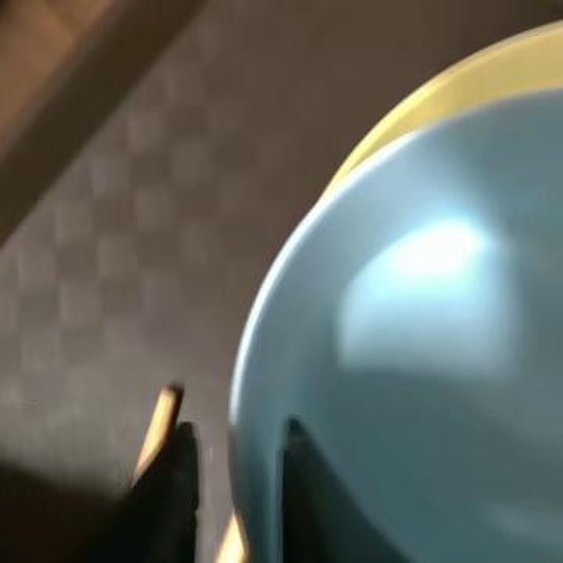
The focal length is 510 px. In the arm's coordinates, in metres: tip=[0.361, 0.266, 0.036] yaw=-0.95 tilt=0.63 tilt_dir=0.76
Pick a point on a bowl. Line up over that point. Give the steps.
Bowl: pixel (488, 313)
Spot straight below the gripper: (233, 462)
Offset right in the image ≈ 0.058 m
Offset up in the image ≈ 0.031 m
Image right, in the arm's axes = (cos(yaw), sin(yaw)) = (cos(-0.95), sin(-0.95)) = (0.582, -0.813)
Image up, in the arm's axes = (-sin(yaw), cos(yaw)) = (0.813, 0.582)
Move = offset right * image right + offset up * image up = 0.058 * (0.582, -0.813) + 0.031 * (0.813, 0.582) = (0.059, -0.029) m
Goal = tip + move = (0.361, 0.266) + (0.059, -0.029) = (0.420, 0.237) m
Length of the move = sqrt(0.059^2 + (-0.029)^2) = 0.066 m
Already lined up (within 0.02 m)? 0.066 >= 0.02, so no
